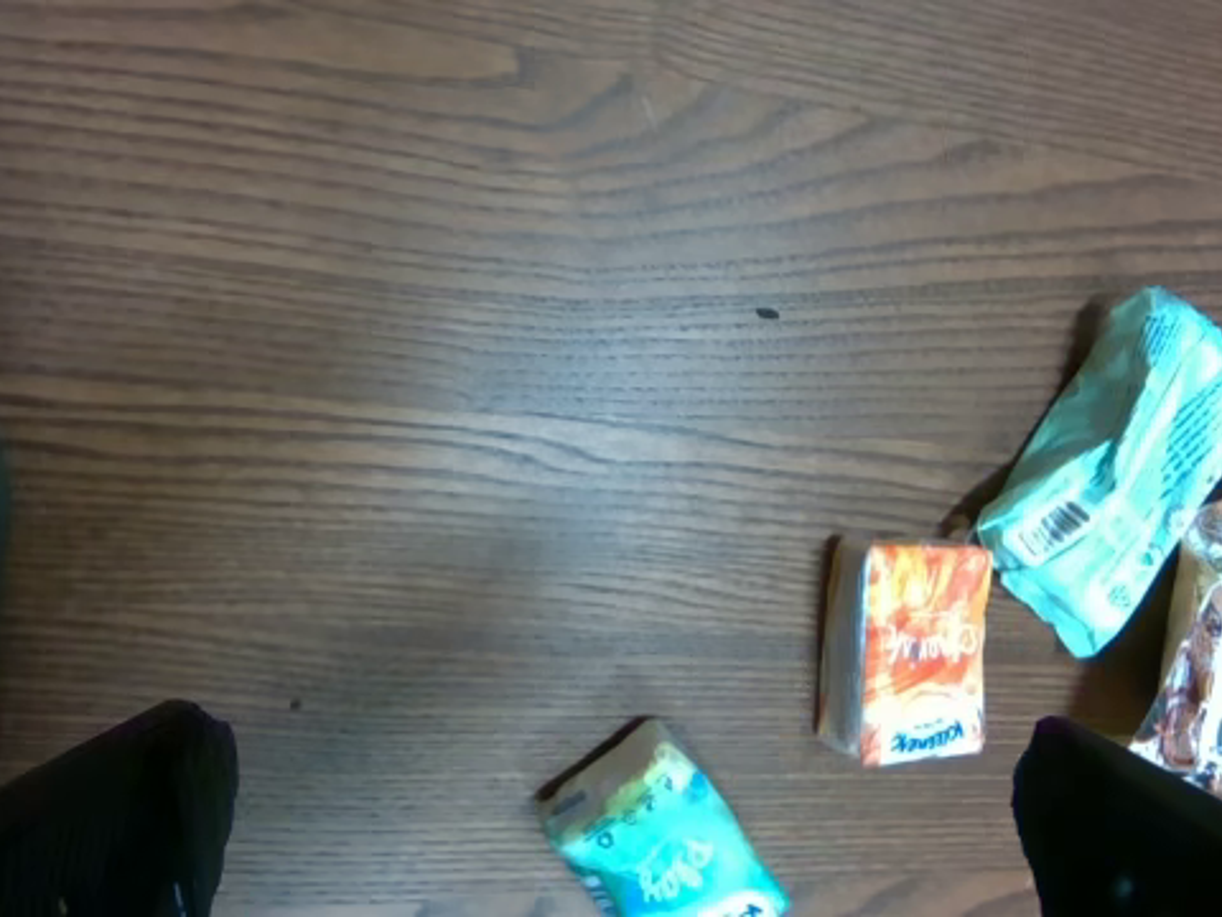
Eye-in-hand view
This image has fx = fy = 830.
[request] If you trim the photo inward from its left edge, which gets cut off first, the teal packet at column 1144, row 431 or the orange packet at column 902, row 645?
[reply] The orange packet.
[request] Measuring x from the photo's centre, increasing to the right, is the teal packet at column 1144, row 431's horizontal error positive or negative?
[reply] Positive.
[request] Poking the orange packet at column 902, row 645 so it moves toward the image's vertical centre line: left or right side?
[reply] Right.
